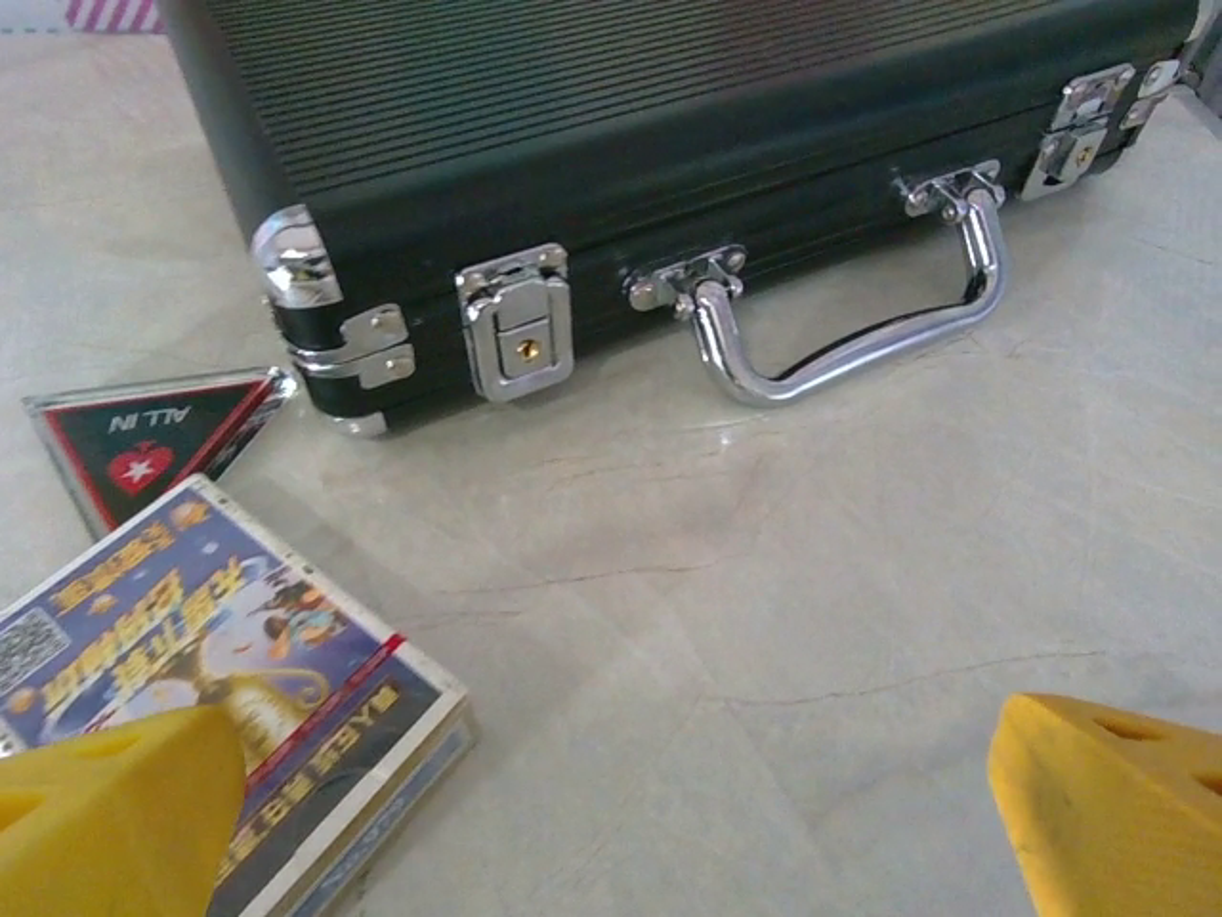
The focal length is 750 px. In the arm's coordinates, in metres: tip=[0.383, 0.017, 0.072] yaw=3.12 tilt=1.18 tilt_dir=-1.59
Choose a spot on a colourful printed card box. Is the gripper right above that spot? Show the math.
Colourful printed card box: at (212, 658)
Where the gripper would land: (611, 867)
Gap right in the picture ~ -0.077 m
Gap up in the picture ~ 0.031 m
Picture right, in the arm's axes = (cos(yaw), sin(yaw)) = (cos(3.12), sin(3.12)) = (-1.000, 0.022)
Picture up, in the arm's axes = (-sin(yaw), cos(yaw)) = (-0.022, -1.000)
Move = gap right * picture right + gap up * picture up = -0.077 * (-1.000, 0.022) + 0.031 * (-0.022, -1.000) = (0.076, -0.033) m
Target = tip + move = (0.383, 0.017) + (0.076, -0.033) = (0.459, -0.016) m
Distance to move = sqrt(0.076**2 + (-0.033)**2) = 0.083 m
Lined up (within 0.02 m)? 0.083 >= 0.02, so no
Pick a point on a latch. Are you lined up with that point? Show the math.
Latch: at (520, 329)
Where the gripper would land: (611, 867)
Gap right in the picture ~ -0.021 m
Gap up in the picture ~ 0.109 m
Picture right, in the arm's axes = (cos(yaw), sin(yaw)) = (cos(3.12), sin(3.12)) = (-1.000, 0.022)
Picture up, in the arm's axes = (-sin(yaw), cos(yaw)) = (-0.022, -1.000)
Move = gap right * picture right + gap up * picture up = -0.021 * (-1.000, 0.022) + 0.109 * (-0.022, -1.000) = (0.019, -0.109) m
Target = tip + move = (0.383, 0.017) + (0.019, -0.109) = (0.402, -0.092) m
Distance to move = sqrt(0.019**2 + (-0.109)**2) = 0.111 m
Lined up (within 0.02 m)? 0.111 >= 0.02, so no
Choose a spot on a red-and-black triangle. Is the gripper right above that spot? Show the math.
Red-and-black triangle: at (153, 430)
Where the gripper would land: (611, 867)
Gap right in the picture ~ -0.120 m
Gap up in the picture ~ 0.101 m
Picture right, in the arm's axes = (cos(yaw), sin(yaw)) = (cos(3.12), sin(3.12)) = (-1.000, 0.022)
Picture up, in the arm's axes = (-sin(yaw), cos(yaw)) = (-0.022, -1.000)
Move = gap right * picture right + gap up * picture up = -0.120 * (-1.000, 0.022) + 0.101 * (-0.022, -1.000) = (0.118, -0.104) m
Target = tip + move = (0.383, 0.017) + (0.118, -0.104) = (0.501, -0.087) m
Distance to move = sqrt(0.118**2 + (-0.104)**2) = 0.157 m
Lined up (within 0.02 m)? 0.157 >= 0.02, so no
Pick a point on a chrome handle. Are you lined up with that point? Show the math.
Chrome handle: at (850, 360)
Where the gripper would land: (611, 867)
Gap right in the picture ~ 0.068 m
Gap up in the picture ~ 0.128 m
Picture right, in the arm's axes = (cos(yaw), sin(yaw)) = (cos(3.12), sin(3.12)) = (-1.000, 0.022)
Picture up, in the arm's axes = (-sin(yaw), cos(yaw)) = (-0.022, -1.000)
Move = gap right * picture right + gap up * picture up = 0.068 * (-1.000, 0.022) + 0.128 * (-0.022, -1.000) = (-0.071, -0.127) m
Target = tip + move = (0.383, 0.017) + (-0.071, -0.127) = (0.312, -0.110) m
Distance to move = sqrt((-0.071)**2 + (-0.127)**2) = 0.145 m
Lined up (within 0.02 m)? 0.145 >= 0.02, so no
